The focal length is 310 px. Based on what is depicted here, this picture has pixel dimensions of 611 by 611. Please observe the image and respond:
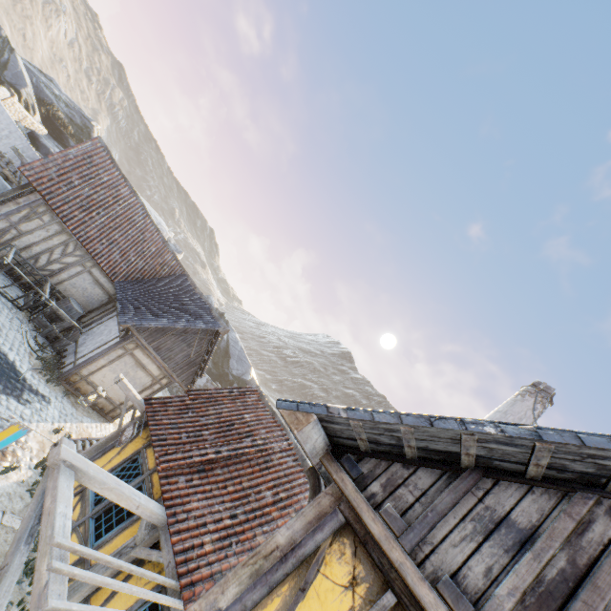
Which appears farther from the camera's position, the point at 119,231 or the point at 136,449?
the point at 119,231

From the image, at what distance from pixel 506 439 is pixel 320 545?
191 cm

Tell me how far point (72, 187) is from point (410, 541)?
16.6 metres

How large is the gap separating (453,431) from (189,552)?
5932 mm

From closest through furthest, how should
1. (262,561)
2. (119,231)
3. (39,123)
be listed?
(262,561) → (119,231) → (39,123)

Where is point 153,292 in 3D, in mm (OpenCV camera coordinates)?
(-7344, -622, 14734)

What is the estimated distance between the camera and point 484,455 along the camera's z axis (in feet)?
8.35

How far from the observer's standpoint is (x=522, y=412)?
7.84m

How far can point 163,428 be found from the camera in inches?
323

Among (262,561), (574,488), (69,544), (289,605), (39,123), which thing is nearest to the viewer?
(574,488)

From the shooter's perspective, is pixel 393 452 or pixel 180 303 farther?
pixel 180 303

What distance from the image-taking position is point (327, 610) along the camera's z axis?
8.23ft

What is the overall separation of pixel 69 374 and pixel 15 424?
8.36m

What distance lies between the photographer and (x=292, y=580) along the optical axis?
272 centimetres

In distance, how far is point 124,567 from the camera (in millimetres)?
4332

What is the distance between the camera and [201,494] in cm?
697

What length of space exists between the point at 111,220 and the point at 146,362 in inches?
284

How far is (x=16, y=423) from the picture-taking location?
4391 mm

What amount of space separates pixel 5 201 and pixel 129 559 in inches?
543

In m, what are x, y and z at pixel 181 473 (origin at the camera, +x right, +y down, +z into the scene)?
(-2.92, 3.95, 7.21)

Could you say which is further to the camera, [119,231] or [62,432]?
[119,231]

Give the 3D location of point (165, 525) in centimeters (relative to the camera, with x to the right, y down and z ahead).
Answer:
(-282, 443, 615)

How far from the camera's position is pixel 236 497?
719cm
